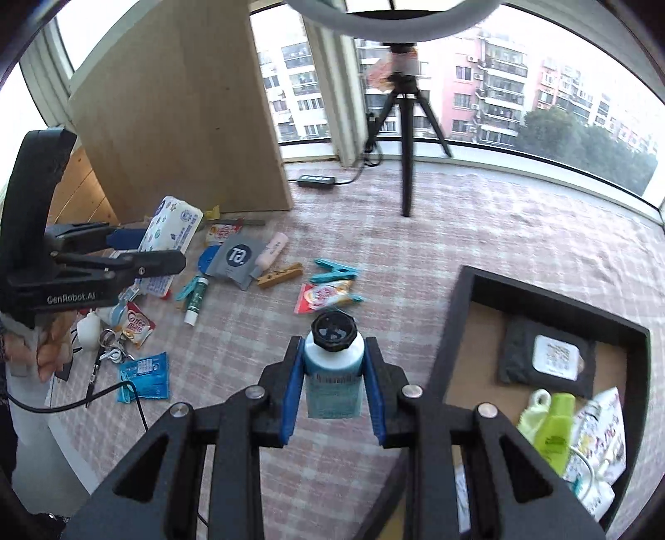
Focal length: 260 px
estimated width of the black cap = 19 mm
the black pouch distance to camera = 201 mm
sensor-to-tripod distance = 222 mm
